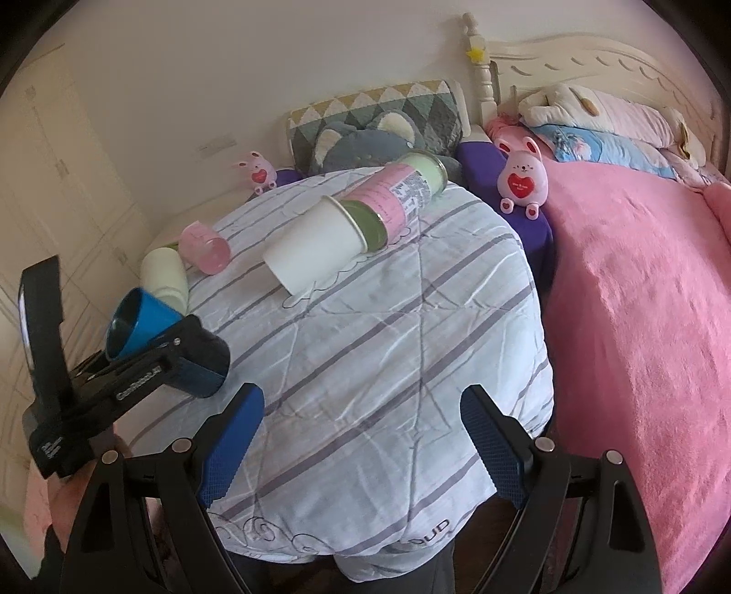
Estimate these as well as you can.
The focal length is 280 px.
(1) Planning a pinch grasp on the white paper cup at 323,240: how wide is it in inches? No need to be exact.
Solution: 3 in
(2) Which is nearer to the camera, would you say: the pink cup at 201,246 or the diamond-patterned cushion?
Solution: The pink cup
(3) Say which is nearer to the lens: the white paper cup at 323,240 or the grey cat plush.
Solution: The white paper cup
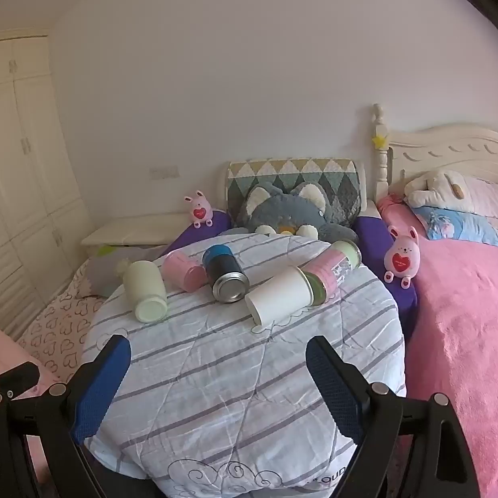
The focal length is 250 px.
(4) Planning a pinch grasp on the pale green cup at 145,288: how wide is it in inches? No need to be exact.
Solution: 3 in
(5) Which is nearer to the camera, would you say: the white cup at 285,294 or the blue cup at 216,250?
Solution: The white cup
(6) Say which is nearer to the lens: the pale green cup at 145,288 or the striped cloth.
Solution: The striped cloth
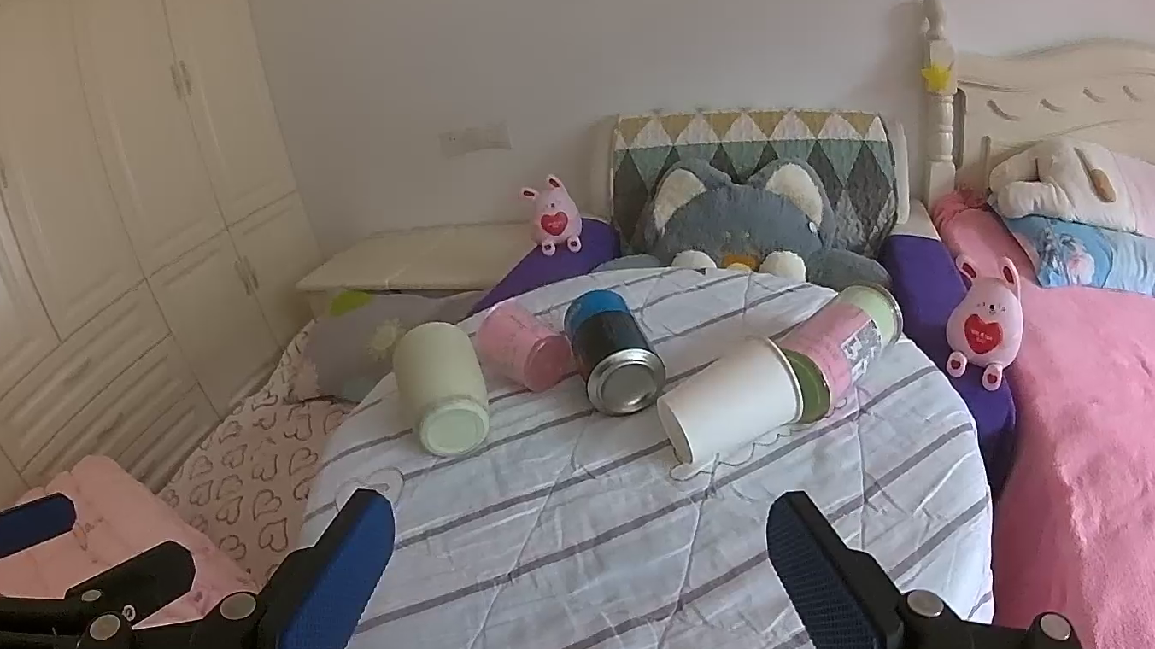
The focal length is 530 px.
(7) Planning a pinch grasp on the pink cup at 514,344: how wide is it in inches? No need to be exact.
Solution: 2 in
(8) Which is nearer to the camera, would you say: the patterned cushion at 847,148 or the striped quilt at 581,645?
Solution: The striped quilt
(9) Say which is nearer to the lens: the pink cup at 514,344 or the white paper cup at 747,394.
Solution: The white paper cup
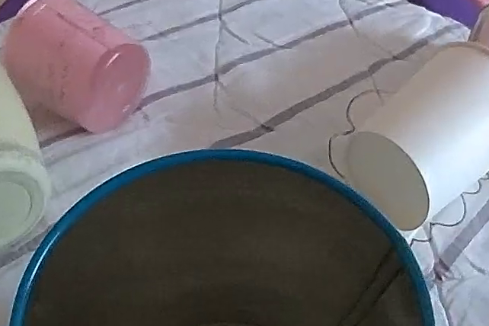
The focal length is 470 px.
(10) Which is nearer to the camera, would you say: the white paper cup at 461,117 or the pink cup at 71,62?
Solution: The white paper cup
